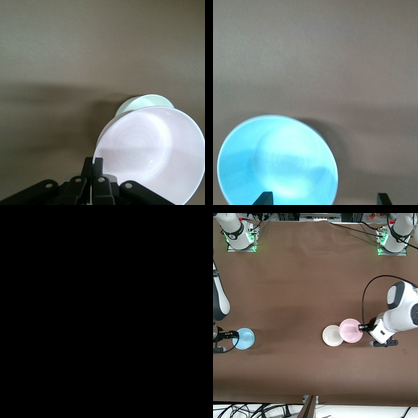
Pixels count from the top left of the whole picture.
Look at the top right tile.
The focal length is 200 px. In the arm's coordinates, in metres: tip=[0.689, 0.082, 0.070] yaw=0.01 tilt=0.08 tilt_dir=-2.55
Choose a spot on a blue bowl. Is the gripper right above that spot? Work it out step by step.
Blue bowl: pixel (278, 172)
Spot straight below the gripper: (332, 176)
Gap right in the image ≈ -0.066 m
Gap up in the image ≈ -0.005 m
Image right, in the arm's axes = (cos(yaw), sin(yaw)) = (cos(0.01), sin(0.01)) = (1.000, 0.010)
Image up, in the arm's axes = (-sin(yaw), cos(yaw)) = (-0.010, 1.000)
Move = gap right × image right + gap up × image up = -0.066 × (1.000, 0.010) + (-0.005) × (-0.010, 1.000) = (-0.066, -0.006) m
Target = tip + move = (0.689, 0.082) + (-0.066, -0.006) = (0.623, 0.076) m
Distance to move = √((-0.066)² + (-0.006)²) = 0.066 m
Lined up (within 0.02 m)? 0.066 ≥ 0.02, so no
